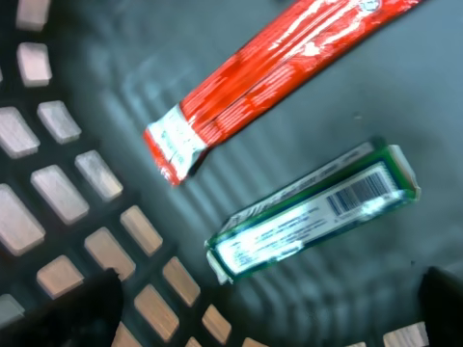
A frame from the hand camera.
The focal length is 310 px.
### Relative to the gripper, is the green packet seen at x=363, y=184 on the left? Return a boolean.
false

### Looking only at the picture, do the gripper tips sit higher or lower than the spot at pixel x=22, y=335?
higher

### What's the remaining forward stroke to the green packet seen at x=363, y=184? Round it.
about 4 cm

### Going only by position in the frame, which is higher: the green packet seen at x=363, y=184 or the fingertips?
the green packet seen at x=363, y=184

